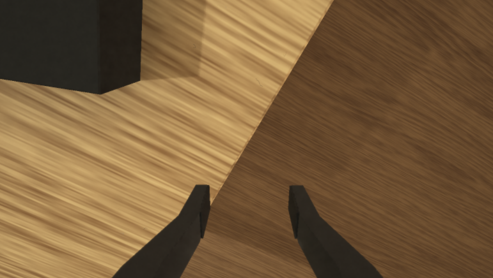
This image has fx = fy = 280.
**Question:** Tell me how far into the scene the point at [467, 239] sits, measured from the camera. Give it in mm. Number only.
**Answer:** 1097

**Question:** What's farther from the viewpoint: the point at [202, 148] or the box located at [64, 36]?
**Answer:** point at [202, 148]

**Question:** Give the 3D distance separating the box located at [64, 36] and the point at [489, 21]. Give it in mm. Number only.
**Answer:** 1127

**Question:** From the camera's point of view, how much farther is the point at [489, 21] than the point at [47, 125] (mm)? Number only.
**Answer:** 634

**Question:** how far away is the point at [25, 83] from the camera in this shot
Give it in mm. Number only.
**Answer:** 191

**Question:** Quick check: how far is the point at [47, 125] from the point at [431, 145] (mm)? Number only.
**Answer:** 1104

